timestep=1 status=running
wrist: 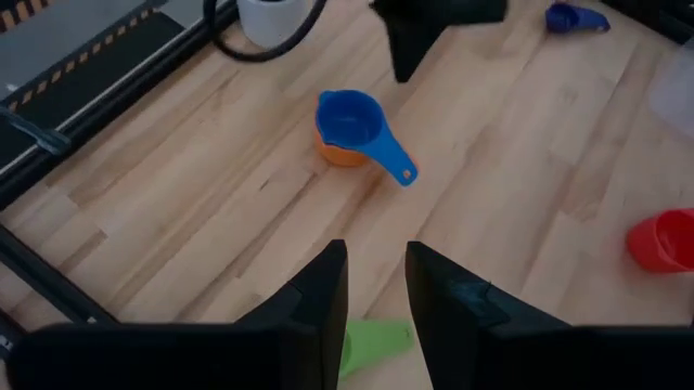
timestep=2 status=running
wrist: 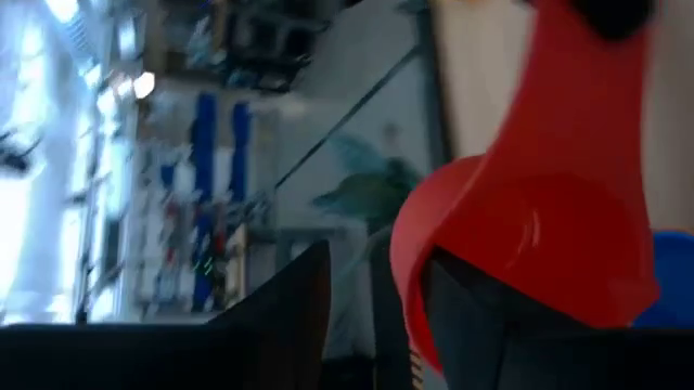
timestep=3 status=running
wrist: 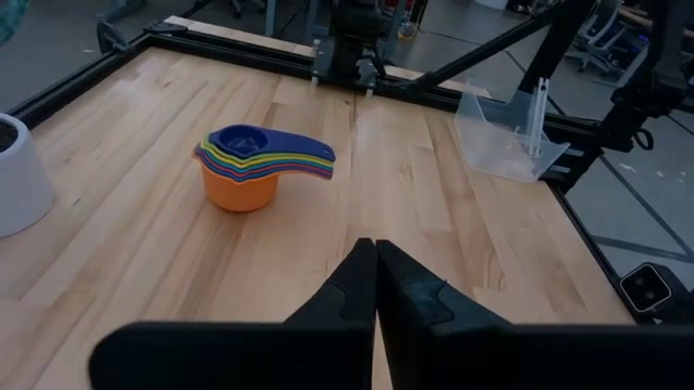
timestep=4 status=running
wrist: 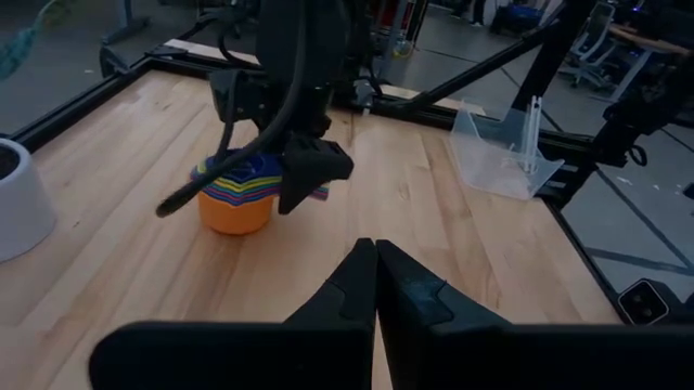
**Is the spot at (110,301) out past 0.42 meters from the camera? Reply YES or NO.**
NO.

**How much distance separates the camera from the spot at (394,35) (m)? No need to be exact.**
3.24 meters.

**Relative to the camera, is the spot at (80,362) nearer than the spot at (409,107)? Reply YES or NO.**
YES.

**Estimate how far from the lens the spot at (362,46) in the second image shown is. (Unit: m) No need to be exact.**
2.98 meters.

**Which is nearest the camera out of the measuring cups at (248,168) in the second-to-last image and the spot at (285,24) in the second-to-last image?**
The measuring cups at (248,168) in the second-to-last image.

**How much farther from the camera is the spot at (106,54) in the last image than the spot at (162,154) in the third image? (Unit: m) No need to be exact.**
0.18 meters.

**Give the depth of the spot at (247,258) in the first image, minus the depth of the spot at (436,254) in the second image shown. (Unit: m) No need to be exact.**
0.30 meters.

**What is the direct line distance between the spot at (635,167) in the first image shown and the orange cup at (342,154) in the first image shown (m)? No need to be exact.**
0.43 meters.

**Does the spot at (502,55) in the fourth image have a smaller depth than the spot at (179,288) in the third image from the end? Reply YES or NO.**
YES.

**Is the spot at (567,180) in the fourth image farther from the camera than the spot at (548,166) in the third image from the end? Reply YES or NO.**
YES.

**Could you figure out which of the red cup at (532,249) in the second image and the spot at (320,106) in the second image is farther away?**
The spot at (320,106) in the second image.

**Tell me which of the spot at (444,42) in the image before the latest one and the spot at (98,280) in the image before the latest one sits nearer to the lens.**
The spot at (98,280) in the image before the latest one.

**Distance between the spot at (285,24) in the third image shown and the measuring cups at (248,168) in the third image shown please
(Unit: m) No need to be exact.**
3.55 meters.

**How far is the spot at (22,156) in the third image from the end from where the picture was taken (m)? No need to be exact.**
2.64 meters.

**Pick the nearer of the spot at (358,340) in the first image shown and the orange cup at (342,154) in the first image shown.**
The spot at (358,340) in the first image shown.

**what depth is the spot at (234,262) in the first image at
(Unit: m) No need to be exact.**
0.39 meters.

